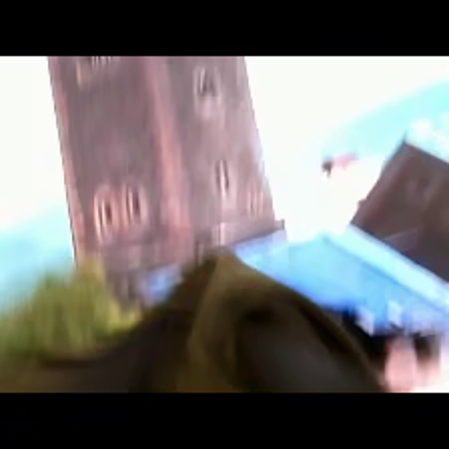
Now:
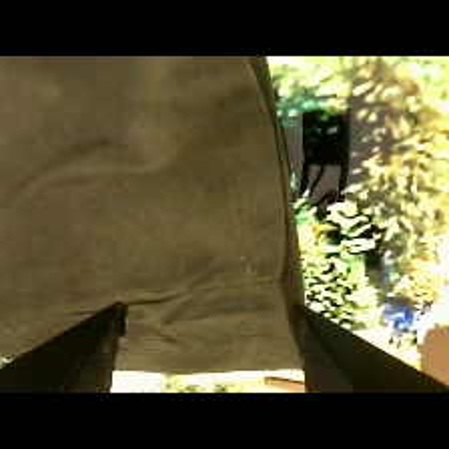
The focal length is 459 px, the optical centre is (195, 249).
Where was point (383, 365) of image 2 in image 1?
on the gripper
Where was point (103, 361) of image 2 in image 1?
on the gripper
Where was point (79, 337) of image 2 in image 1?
on the gripper
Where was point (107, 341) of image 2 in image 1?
on the gripper
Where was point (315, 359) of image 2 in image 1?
on the gripper
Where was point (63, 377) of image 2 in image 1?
on the gripper
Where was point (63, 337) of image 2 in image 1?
on the gripper
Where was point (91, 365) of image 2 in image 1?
on the gripper
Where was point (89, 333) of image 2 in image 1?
on the gripper
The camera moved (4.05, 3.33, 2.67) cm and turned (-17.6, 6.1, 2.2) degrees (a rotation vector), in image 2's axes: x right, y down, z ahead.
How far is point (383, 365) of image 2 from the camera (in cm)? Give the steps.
In image 1: it moves with the camera, so can't triangulate
Depth ≈ 11.5 cm
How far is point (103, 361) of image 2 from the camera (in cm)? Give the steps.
In image 1: it moves with the camera, so can't triangulate
Depth ≈ 14.2 cm
